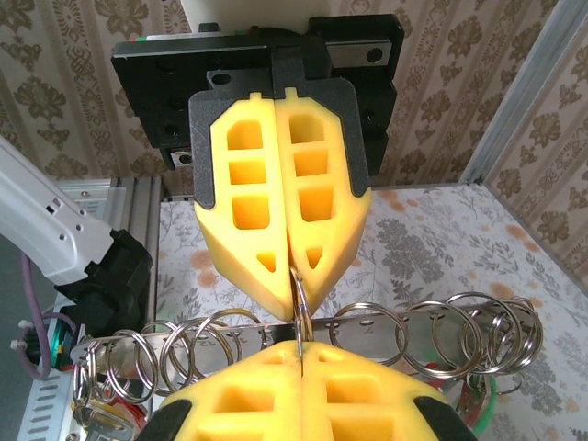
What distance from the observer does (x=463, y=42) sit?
2.119 feet

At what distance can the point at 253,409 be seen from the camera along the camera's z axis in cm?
7.4

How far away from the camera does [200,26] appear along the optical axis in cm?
12.6

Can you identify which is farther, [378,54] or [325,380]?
[378,54]

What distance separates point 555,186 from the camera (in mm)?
705

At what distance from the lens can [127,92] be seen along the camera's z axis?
0.123 meters

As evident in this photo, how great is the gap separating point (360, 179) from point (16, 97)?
0.647 m

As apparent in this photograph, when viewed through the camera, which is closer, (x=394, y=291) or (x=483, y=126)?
(x=394, y=291)

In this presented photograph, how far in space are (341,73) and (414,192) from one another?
2.207ft

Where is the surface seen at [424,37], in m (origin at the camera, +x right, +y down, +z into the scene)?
(0.223, -0.320, 0.621)

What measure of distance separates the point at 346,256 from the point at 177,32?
0.548 m

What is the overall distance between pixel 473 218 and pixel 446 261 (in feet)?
0.521

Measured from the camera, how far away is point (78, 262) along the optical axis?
0.339 m

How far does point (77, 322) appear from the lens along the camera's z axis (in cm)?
37.9

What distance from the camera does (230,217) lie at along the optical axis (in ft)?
0.322

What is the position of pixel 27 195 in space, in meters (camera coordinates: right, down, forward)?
(-0.233, -0.022, 0.307)

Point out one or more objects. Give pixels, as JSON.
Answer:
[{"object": "flat metal strip", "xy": [234, 342]}]

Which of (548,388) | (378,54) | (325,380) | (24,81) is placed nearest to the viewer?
(325,380)
